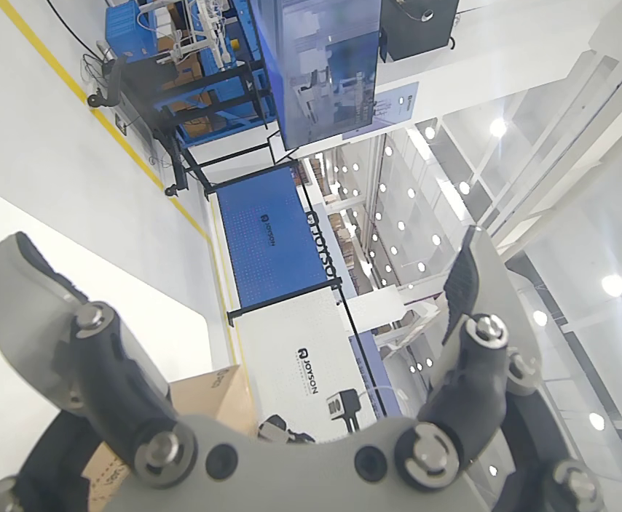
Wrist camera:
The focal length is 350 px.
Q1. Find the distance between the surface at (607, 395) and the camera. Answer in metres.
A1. 5.39 m

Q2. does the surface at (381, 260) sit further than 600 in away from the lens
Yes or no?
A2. no

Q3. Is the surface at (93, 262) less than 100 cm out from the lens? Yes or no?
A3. yes

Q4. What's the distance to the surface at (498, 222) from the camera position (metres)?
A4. 5.81 m

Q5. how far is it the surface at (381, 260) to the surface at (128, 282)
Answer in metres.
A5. 6.12 m

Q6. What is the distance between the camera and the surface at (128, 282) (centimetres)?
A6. 60 cm

